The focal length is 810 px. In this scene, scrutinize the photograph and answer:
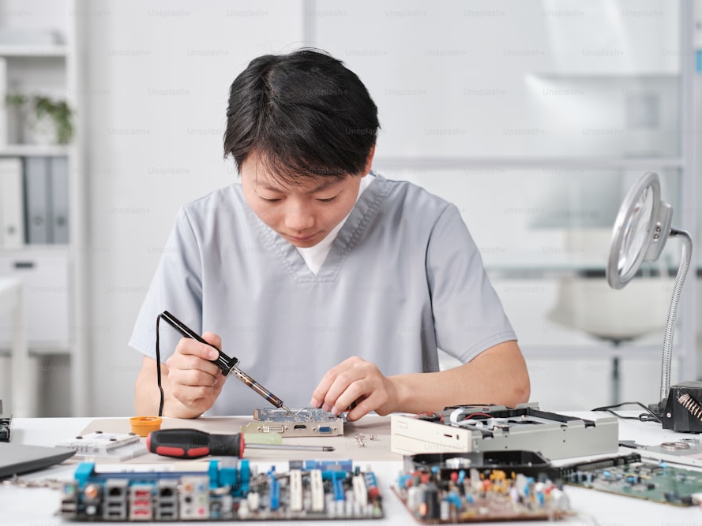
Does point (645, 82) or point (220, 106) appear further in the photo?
point (220, 106)

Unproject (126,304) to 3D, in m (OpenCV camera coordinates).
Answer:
(-1.03, 0.19, 3.75)

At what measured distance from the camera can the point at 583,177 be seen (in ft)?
9.99

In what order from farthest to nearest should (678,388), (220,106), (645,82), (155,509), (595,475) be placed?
1. (220,106)
2. (645,82)
3. (678,388)
4. (595,475)
5. (155,509)

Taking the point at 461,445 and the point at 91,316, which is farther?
the point at 91,316

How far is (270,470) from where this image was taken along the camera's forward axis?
93 cm

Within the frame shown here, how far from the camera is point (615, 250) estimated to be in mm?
1237

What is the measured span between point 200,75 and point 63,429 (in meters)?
2.68

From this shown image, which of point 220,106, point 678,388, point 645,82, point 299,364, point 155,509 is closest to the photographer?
point 155,509

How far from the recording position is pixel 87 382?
3.72 metres

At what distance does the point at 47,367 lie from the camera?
377cm

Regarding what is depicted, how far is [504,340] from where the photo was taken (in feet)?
5.21

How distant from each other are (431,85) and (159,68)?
1.36m

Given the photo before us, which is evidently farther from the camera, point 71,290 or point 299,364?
point 71,290

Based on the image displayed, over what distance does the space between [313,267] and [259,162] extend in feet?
1.13

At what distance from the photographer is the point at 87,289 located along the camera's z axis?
3.74m

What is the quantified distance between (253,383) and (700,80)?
97.3 inches

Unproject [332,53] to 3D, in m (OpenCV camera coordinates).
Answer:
(-0.07, -0.78, 3.02)

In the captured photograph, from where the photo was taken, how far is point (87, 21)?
3.68 metres

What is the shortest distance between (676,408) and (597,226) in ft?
6.22

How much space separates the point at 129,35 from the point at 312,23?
1.11m

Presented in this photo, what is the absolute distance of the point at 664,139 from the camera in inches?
120

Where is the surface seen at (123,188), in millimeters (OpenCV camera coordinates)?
(-1032, -337, 3712)
